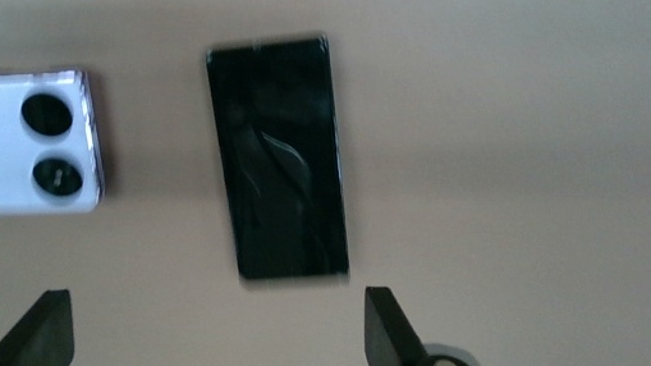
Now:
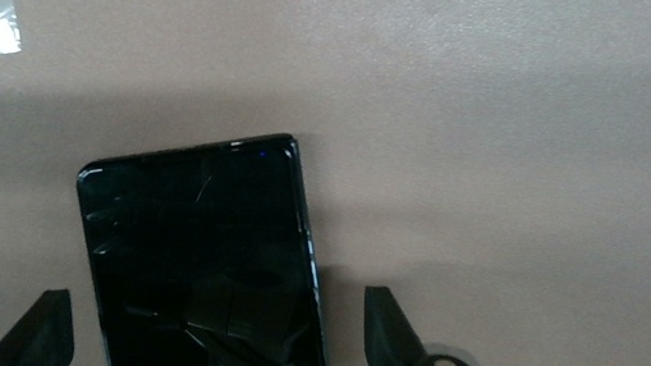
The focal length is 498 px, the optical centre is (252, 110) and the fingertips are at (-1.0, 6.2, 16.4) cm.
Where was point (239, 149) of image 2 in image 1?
[293, 44]
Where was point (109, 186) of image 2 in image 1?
[223, 69]
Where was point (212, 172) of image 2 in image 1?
[277, 59]
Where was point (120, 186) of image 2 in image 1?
[229, 70]
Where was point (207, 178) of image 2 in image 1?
[274, 64]
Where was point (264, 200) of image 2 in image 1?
[311, 80]
